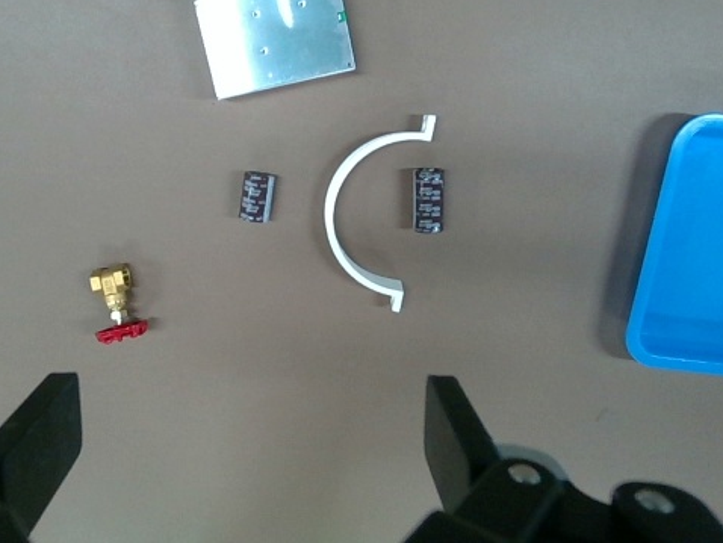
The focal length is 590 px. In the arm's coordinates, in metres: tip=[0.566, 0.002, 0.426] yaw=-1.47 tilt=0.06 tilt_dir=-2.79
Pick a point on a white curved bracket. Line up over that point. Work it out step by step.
White curved bracket: at (390, 286)
Where the gripper would land: (272, 190)
Gap right in the image ~ 0.117 m
Gap up in the image ~ -0.101 m
Image right, in the arm's axes = (cos(yaw), sin(yaw)) = (cos(-1.47), sin(-1.47)) = (0.101, -0.995)
Image up, in the arm's axes = (-sin(yaw), cos(yaw)) = (0.995, 0.101)
Move = gap right * image right + gap up * image up = 0.117 * (0.101, -0.995) + (-0.101) * (0.995, 0.101) = (-0.089, -0.127) m
New position = tip + move = (0.566, 0.002) + (-0.089, -0.127) = (0.477, -0.125) m
Distance to move = sqrt((-0.089)**2 + (-0.127)**2) = 0.155 m
Lined up before the move (within 0.02 m)? 0.155 >= 0.02, so no
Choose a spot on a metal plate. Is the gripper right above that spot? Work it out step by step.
Metal plate: at (276, 27)
Where the gripper would land: (272, 190)
Gap right in the image ~ 0.006 m
Gap up in the image ~ 0.150 m
Image right, in the arm's axes = (cos(yaw), sin(yaw)) = (cos(-1.47), sin(-1.47)) = (0.101, -0.995)
Image up, in the arm's axes = (-sin(yaw), cos(yaw)) = (0.995, 0.101)
Move = gap right * image right + gap up * image up = 0.006 * (0.101, -0.995) + 0.150 * (0.995, 0.101) = (0.150, 0.009) m
New position = tip + move = (0.566, 0.002) + (0.150, 0.009) = (0.716, 0.011) m
Distance to move = sqrt(0.150**2 + 0.009**2) = 0.150 m
Lined up (within 0.02 m)? 0.150 >= 0.02, so no
